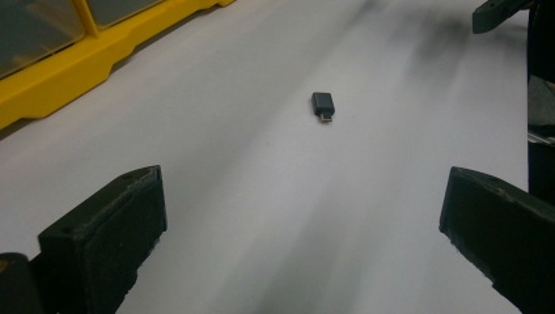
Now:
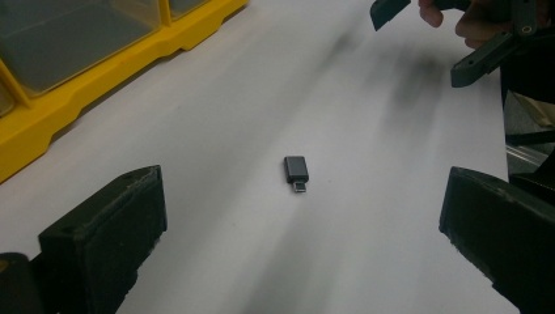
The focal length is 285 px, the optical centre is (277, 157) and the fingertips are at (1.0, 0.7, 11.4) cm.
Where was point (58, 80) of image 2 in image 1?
[120, 16]
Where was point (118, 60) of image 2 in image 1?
[167, 5]
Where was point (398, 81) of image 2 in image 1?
[423, 39]
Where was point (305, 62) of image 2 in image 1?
[333, 19]
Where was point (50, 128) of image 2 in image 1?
[111, 58]
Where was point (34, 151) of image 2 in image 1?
[97, 77]
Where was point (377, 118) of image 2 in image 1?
[401, 69]
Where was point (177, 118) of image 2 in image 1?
[216, 60]
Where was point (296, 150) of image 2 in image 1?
[323, 90]
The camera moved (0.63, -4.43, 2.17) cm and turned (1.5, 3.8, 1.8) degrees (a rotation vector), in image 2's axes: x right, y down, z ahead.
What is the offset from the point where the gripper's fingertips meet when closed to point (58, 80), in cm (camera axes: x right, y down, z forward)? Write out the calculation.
In image 1: (120, 16)
Lens distortion: small
Without the rotation = (120, 16) rotated by (-1.5, -3.8, -1.8) degrees = (92, 25)
Shift in y = 25 - 80 = -55 px
Pixels from centre = 25 - 157 = -132 px
Depth = (focal length · move down - pixels from centre · move ahead) / shift = (285 · (-4.43) - (-132) · 2.17) / (-55) = (-1262.55 - (-286.44)) / (-55) = -976.11 / (-55) = 17.7 cm
Right of the camera ≈ -13.8 cm
Down from the camera ≈ -4.8 cm
From the fingertips = (right, down, depth) - fingertips = (-13.8, -4.8, 17.7) - (1.0, 0.7, 11.4) = (-14.8, -5.5, 6.3) cm
If I closed now, would that point be between the fingertips? no
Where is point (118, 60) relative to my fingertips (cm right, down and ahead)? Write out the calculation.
In image 1: (167, 5)
Lens distortion: small
Without the rotation = (167, 5) rotated by (-1.5, -3.8, -1.8) degrees = (142, 14)
Shift in y = 14 - 60 = -46 px
Pixels from centre = 14 - 157 = -143 px
Depth = (focal length · move down - pixels from centre · move ahead) / shift = (285 · (-4.43) - (-143) · 2.17) / (-46) = (-1262.55 - (-310.31)) / (-46) = -952.24 / (-46) = 20.7 cm
Right of the camera ≈ -11.7 cm
Down from the camera ≈ -7.1 cm
From the fingertips = (right, down, depth) - fingertips = (-11.7, -7.1, 20.7) - (1.0, 0.7, 11.4) = (-12.7, -7.8, 9.3) cm
If I closed now, would that point be between the fingertips? no
